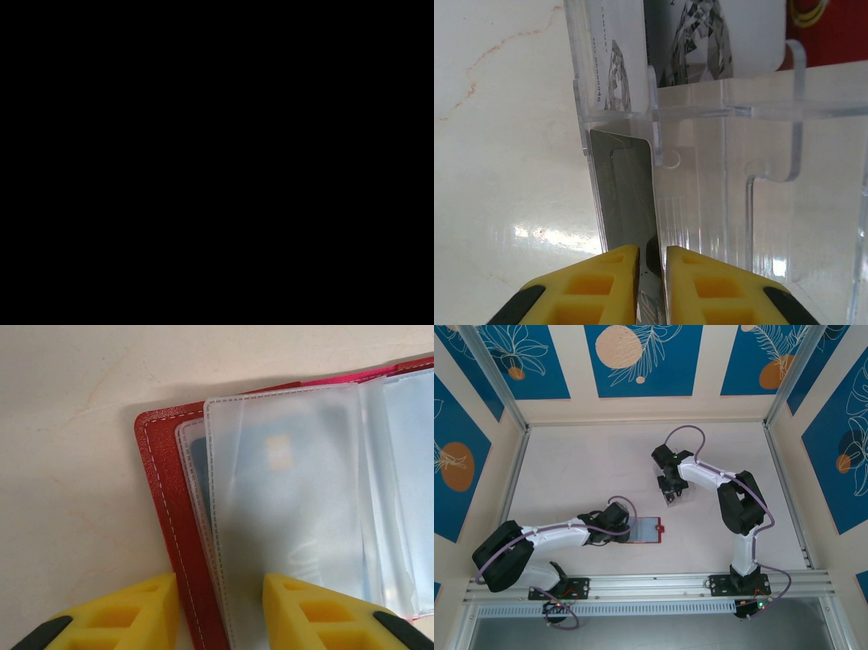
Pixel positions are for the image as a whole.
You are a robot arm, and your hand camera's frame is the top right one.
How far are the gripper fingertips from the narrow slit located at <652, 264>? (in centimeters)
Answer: 0.4 cm
